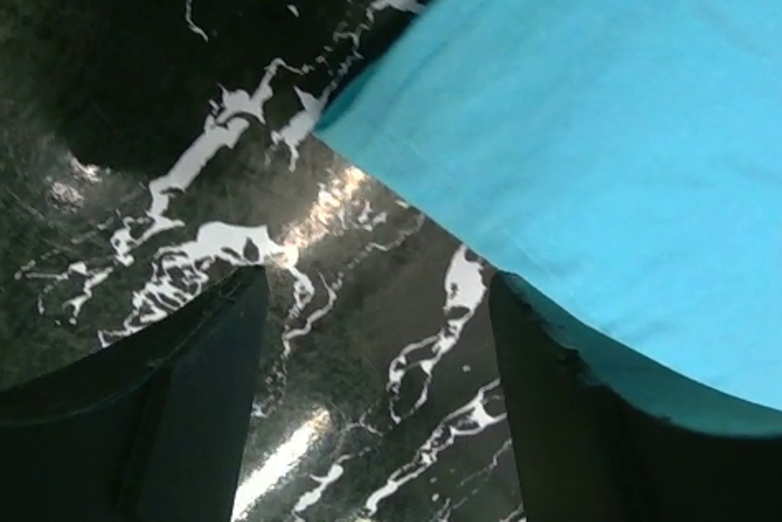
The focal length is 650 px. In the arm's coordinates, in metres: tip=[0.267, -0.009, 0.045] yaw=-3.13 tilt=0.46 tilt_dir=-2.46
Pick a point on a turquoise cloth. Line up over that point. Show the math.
Turquoise cloth: pixel (650, 103)
Going straight down, the gripper lands at: (331, 207)
Error right in the picture ≈ 0.101 m
Error up in the picture ≈ 0.018 m
Picture right, in the arm's axes = (cos(yaw), sin(yaw)) = (cos(-3.13), sin(-3.13)) = (-1.000, -0.012)
Picture up, in the arm's axes = (-sin(yaw), cos(yaw)) = (0.012, -1.000)
Move = error right · picture right + error up · picture up = 0.101 · (-1.000, -0.012) + 0.018 · (0.012, -1.000) = (-0.101, -0.019) m
Target = tip + move = (0.267, -0.009) + (-0.101, -0.019) = (0.166, -0.028) m
Distance to move = √((-0.101)² + (-0.019)²) = 0.103 m
Lined up before the move (within 0.02 m)? 0.103 ≥ 0.02, so no
